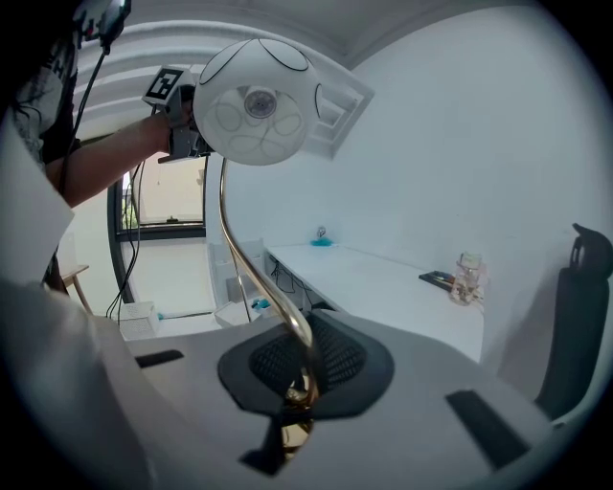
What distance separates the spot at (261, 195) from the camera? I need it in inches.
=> 39.2 inches
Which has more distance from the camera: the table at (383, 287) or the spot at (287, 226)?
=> The spot at (287, 226)
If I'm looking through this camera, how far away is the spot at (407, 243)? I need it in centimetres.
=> 73.7 centimetres
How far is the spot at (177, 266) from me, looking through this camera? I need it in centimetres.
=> 102.9 centimetres
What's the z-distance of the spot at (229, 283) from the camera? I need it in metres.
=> 0.951 metres
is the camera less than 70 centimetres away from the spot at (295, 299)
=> No
